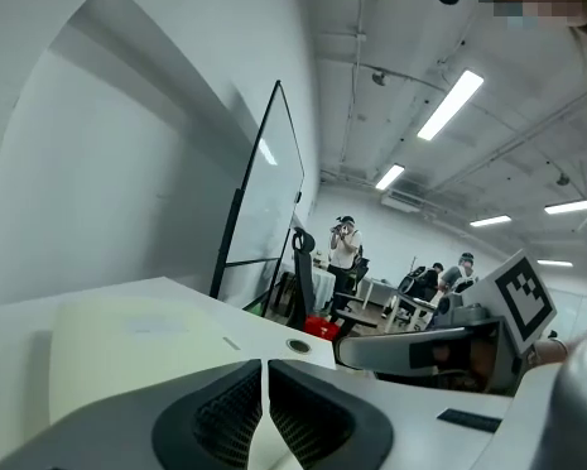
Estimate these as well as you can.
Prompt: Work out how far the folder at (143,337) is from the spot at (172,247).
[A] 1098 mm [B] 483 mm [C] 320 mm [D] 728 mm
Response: [D]

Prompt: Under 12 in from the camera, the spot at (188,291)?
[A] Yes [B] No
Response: [B]

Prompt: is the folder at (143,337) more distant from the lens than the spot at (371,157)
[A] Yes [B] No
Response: [B]

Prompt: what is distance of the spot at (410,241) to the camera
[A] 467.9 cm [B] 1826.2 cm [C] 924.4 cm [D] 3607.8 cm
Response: [A]

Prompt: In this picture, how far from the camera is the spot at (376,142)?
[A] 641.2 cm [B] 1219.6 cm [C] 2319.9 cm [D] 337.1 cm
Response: [D]

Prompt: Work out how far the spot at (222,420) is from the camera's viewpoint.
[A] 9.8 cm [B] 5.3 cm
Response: [B]

